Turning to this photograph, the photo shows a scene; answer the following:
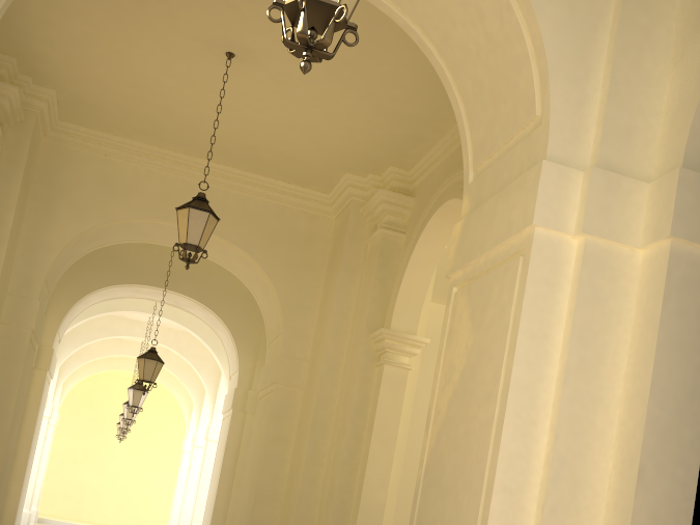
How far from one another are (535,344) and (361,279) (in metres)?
7.69

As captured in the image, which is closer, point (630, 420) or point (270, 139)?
point (630, 420)

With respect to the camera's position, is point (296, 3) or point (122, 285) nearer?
point (296, 3)

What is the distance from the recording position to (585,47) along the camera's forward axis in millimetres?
6206

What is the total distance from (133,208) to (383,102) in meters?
4.50

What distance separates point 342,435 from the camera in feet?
40.1

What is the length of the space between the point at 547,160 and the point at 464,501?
222 cm

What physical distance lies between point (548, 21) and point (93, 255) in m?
13.4

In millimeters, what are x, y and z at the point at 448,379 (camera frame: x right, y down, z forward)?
(718, 841, 6572)

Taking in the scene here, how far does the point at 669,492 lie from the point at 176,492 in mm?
30089

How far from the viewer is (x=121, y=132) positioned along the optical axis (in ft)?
44.7

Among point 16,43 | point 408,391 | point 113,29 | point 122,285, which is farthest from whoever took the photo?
point 122,285

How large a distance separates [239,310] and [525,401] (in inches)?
526

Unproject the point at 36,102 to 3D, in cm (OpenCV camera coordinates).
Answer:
(-417, -208, 1267)

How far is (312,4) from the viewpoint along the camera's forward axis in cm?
390

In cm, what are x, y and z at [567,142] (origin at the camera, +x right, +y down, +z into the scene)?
(138, -74, 601)

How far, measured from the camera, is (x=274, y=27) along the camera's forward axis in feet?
33.5

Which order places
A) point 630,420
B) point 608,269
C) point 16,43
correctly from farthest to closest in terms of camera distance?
point 16,43 > point 608,269 > point 630,420

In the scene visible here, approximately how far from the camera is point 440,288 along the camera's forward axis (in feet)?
61.0

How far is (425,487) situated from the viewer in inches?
253

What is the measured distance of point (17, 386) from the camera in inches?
501

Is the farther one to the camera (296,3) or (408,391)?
(408,391)

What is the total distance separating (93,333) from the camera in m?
26.4
